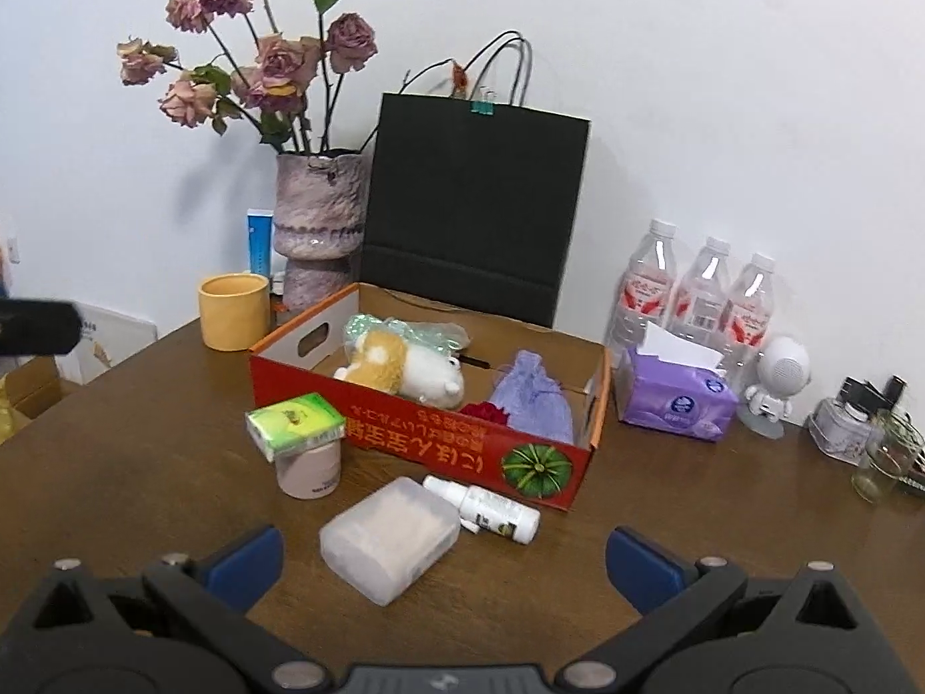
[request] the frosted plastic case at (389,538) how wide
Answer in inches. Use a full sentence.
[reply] Measured across, the frosted plastic case at (389,538) comes to 3.6 inches.
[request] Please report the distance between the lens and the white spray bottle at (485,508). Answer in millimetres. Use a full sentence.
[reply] Relative to the camera, the white spray bottle at (485,508) sits at a depth of 384 millimetres.
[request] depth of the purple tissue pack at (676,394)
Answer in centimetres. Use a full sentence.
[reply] Measured from the camera, the purple tissue pack at (676,394) is 52.7 centimetres away.
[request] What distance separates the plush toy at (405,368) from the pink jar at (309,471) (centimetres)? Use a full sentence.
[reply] distance from the plush toy at (405,368) to the pink jar at (309,471) is roughly 16.1 centimetres
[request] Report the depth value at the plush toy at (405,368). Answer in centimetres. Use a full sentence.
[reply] From the lens, the plush toy at (405,368) is about 49.6 centimetres away.
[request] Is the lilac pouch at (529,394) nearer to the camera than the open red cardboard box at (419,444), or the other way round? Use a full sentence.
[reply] Comparing the open red cardboard box at (419,444) and the lilac pouch at (529,394), the smaller distance from the camera belongs to the open red cardboard box.
